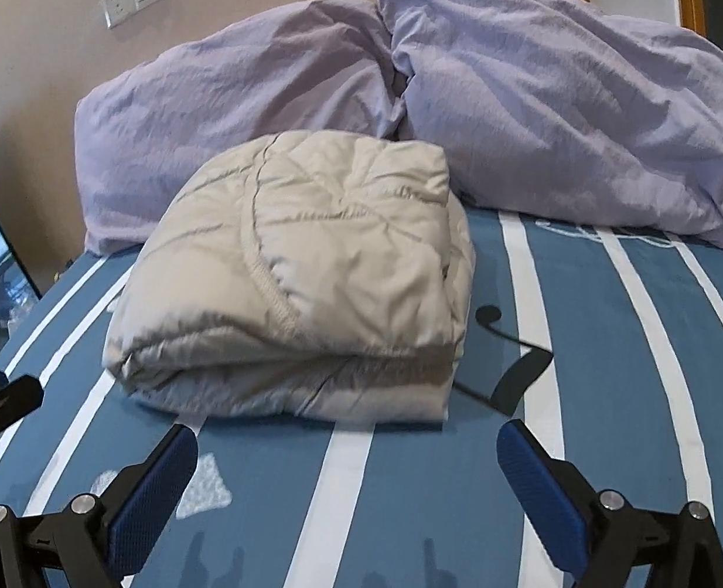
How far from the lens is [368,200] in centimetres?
24.3

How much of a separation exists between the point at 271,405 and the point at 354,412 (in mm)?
58

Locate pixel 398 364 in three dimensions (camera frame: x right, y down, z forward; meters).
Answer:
(0.023, 0.044, 0.222)

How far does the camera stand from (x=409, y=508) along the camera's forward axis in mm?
188

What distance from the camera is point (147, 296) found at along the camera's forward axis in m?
0.216

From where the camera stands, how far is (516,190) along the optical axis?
407mm

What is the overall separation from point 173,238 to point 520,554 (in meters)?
0.323

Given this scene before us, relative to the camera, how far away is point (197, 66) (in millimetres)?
404

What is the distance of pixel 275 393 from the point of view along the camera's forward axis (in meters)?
0.228

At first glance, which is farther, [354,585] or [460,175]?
[460,175]

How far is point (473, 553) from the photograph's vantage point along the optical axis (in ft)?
0.522

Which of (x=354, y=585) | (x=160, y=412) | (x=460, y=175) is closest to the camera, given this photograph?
(x=354, y=585)

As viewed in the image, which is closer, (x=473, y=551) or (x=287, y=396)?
(x=473, y=551)

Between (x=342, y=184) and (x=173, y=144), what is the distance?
342 mm

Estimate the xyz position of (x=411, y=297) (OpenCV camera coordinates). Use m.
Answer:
(0.028, 0.002, 0.198)

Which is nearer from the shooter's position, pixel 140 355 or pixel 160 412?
pixel 140 355

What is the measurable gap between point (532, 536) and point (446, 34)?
20.05 inches

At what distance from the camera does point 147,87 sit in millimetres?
417

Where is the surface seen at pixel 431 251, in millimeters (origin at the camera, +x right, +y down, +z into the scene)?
(41, -25, 210)

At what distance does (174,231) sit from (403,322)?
0.196 m

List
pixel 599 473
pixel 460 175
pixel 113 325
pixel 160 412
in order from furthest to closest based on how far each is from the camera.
1. pixel 460 175
2. pixel 160 412
3. pixel 113 325
4. pixel 599 473

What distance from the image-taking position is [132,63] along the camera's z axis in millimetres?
504

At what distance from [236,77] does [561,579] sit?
59.8 cm
